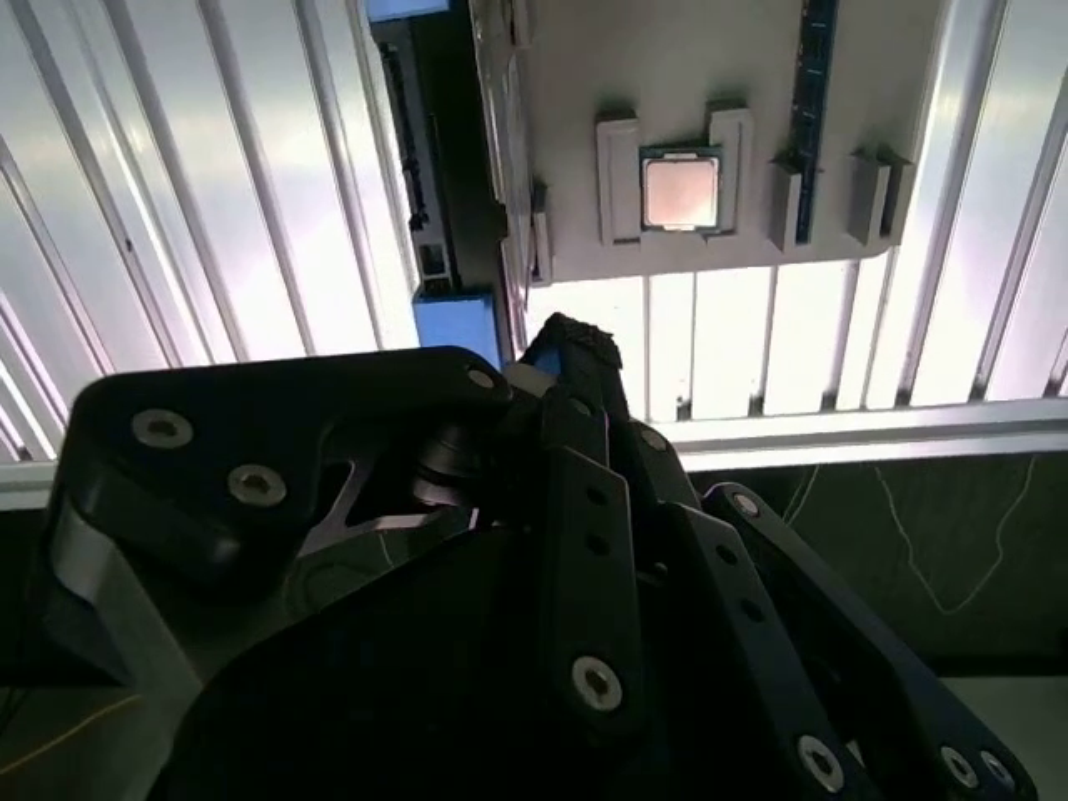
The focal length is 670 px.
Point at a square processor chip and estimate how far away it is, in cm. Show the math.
Position in the image: (680, 179)
Edge pixels: (680, 149), (680, 231)
Apparent size = 231 - 149 = 82 px
Physical size ≈ 3.5 cm
Depth = focal length * physical size / apparent size = 670 * 3.5 / 82 = 28.6 cm
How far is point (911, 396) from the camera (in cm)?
36.1
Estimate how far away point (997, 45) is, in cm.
27.1
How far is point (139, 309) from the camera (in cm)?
35.0
